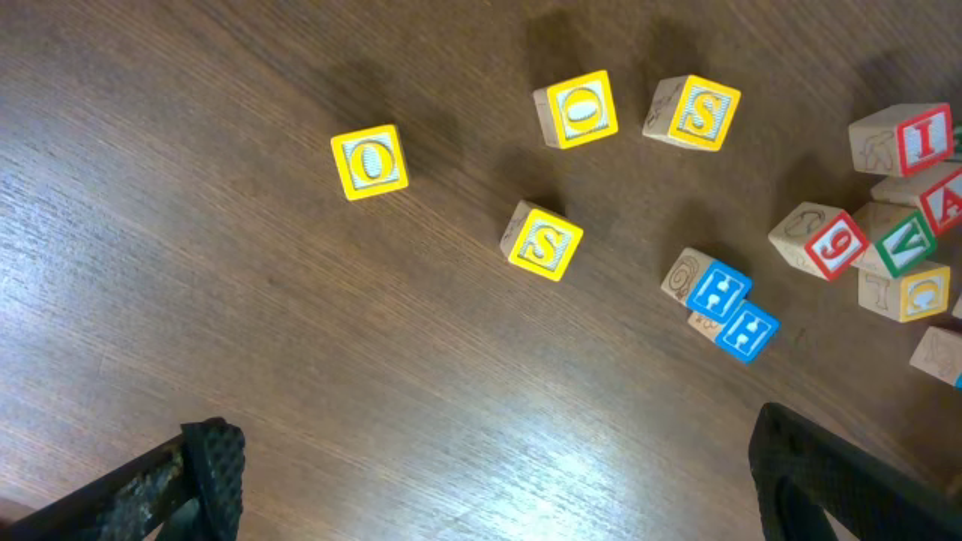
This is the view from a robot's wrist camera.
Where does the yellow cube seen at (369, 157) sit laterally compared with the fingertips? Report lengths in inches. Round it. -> I'd say 2 in to the left.
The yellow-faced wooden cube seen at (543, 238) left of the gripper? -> No.
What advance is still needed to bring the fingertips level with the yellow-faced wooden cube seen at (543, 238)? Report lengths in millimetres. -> The yellow-faced wooden cube seen at (543, 238) is 161 mm ahead.
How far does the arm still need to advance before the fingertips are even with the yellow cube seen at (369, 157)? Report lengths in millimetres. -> Estimated 158 mm.
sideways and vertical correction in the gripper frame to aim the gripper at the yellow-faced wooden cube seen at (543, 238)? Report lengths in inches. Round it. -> The sideways and vertical offset from the gripper's axis to the yellow-faced wooden cube seen at (543, 238) is 1 in to the right and 1 in down.
